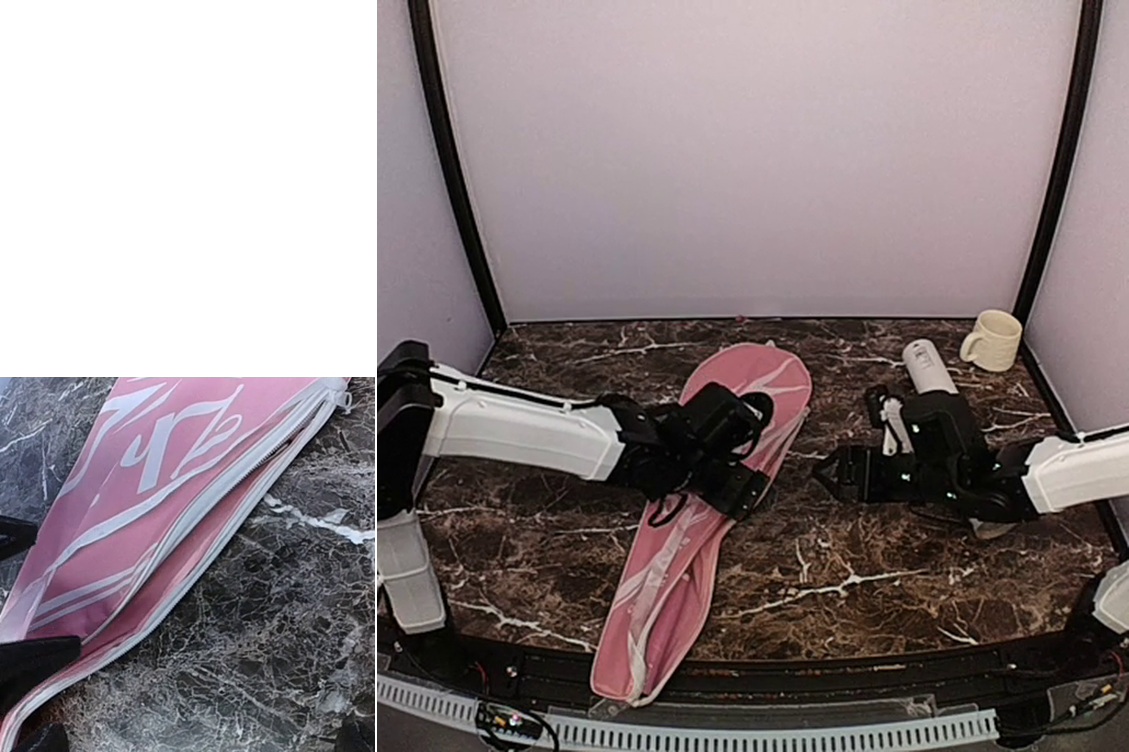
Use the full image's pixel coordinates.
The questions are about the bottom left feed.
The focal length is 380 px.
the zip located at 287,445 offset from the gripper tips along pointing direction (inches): 6.0
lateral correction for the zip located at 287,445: right
